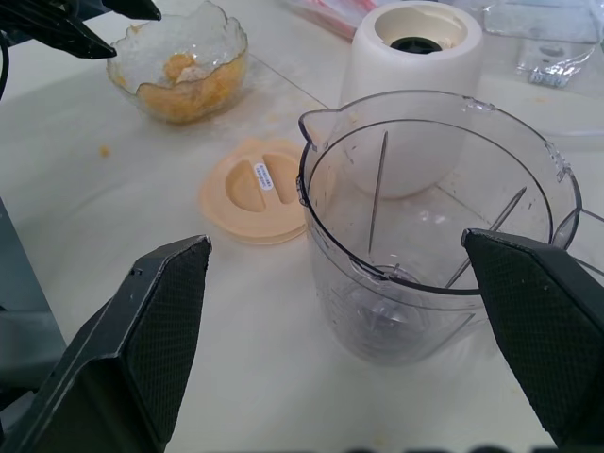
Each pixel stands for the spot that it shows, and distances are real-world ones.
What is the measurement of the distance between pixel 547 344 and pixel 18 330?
50.4cm

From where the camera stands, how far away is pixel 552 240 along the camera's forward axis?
0.15 meters

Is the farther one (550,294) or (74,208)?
(74,208)

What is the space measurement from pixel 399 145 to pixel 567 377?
0.565 ft

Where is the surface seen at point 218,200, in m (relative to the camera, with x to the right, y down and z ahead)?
(-0.079, -0.024, 0.360)

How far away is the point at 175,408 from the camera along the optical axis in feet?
0.24

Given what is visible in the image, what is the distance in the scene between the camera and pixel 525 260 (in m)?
0.07

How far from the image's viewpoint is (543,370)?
70 mm

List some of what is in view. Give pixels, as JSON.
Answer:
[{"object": "shallow scalloped glass dish", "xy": [180, 70]}]

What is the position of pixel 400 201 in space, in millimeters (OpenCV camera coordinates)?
(73, -17, 268)

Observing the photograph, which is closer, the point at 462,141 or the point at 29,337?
the point at 462,141

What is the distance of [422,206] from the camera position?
0.26 metres

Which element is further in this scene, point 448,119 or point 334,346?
point 334,346

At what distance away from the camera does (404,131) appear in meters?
0.21

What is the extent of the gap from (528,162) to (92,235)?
1.217ft

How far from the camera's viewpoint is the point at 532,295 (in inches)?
2.87

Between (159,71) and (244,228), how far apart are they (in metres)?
0.28

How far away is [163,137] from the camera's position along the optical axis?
17.29 inches
